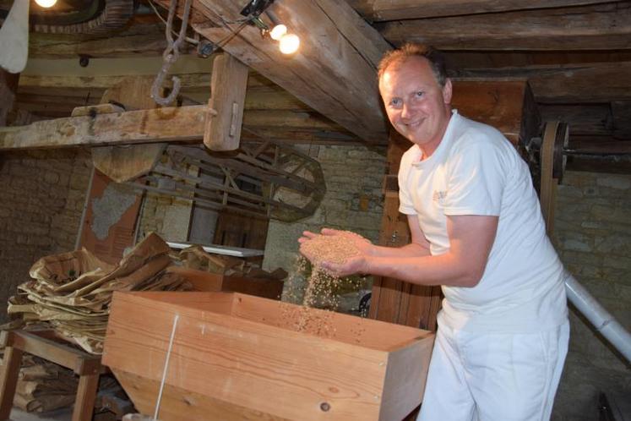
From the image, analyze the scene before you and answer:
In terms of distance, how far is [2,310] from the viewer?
698 cm

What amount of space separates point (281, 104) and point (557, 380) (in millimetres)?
3337

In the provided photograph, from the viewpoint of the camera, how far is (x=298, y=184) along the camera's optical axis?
5.61 m

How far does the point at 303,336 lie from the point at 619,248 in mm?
4516

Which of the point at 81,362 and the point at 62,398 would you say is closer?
the point at 81,362

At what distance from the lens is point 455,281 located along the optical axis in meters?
1.67

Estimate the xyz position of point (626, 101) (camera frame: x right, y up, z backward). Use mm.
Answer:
(1933, 675, -3100)

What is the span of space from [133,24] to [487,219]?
3188mm

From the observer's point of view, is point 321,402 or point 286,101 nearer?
point 321,402

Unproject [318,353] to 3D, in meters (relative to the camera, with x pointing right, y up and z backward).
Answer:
(0.01, -0.41, -1.42)

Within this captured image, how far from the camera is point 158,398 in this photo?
1.66 m

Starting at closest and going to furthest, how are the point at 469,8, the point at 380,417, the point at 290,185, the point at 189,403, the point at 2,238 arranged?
the point at 380,417
the point at 189,403
the point at 469,8
the point at 290,185
the point at 2,238

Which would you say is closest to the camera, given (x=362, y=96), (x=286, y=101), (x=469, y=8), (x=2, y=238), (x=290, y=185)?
(x=469, y=8)

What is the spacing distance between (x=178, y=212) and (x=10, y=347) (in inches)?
149

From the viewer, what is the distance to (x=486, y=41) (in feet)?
8.20

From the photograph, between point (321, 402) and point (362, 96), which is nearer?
point (321, 402)

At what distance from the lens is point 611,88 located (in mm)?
2879

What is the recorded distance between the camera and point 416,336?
1.91 meters

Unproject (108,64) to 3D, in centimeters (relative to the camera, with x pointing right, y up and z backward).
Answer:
(-191, 135, -461)

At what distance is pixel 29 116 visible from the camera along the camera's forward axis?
282 inches

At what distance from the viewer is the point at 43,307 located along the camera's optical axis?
3352 millimetres

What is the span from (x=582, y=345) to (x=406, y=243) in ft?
9.72

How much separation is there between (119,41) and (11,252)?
4636 millimetres
